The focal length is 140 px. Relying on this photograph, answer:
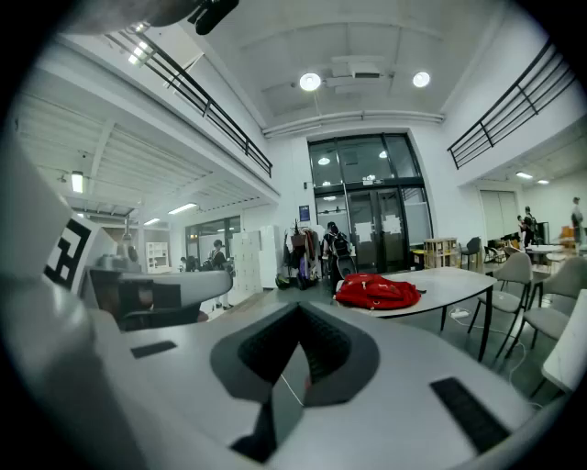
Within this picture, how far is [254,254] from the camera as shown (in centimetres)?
365.9

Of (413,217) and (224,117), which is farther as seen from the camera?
(413,217)

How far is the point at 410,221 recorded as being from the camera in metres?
3.449

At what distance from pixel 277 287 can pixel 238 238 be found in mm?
1802

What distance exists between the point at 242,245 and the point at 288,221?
148.1 centimetres

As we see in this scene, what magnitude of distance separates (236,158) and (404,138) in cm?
535.0

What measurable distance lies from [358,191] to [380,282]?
3.640 m

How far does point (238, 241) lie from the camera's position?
381.0 cm

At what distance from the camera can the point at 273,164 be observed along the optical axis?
13.444 ft

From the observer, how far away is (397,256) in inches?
136.62

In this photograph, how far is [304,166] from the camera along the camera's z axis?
12.801ft

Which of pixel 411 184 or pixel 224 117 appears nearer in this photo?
pixel 224 117

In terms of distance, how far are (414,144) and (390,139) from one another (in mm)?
825

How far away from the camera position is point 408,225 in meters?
3.456

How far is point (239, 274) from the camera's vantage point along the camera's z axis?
377.9 cm

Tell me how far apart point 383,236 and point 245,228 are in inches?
164.97

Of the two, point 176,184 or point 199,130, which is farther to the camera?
point 176,184

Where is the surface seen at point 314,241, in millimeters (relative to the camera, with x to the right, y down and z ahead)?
(377, 193, 3497)

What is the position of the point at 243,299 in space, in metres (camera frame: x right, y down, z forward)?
(-1.380, 1.617, 3.103)

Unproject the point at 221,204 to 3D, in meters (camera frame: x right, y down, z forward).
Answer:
(-2.589, -1.001, 4.197)

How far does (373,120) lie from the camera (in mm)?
3395

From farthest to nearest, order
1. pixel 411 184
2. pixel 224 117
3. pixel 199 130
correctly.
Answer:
pixel 411 184 > pixel 224 117 > pixel 199 130

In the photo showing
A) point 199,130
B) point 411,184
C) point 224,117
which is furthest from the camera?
point 411,184
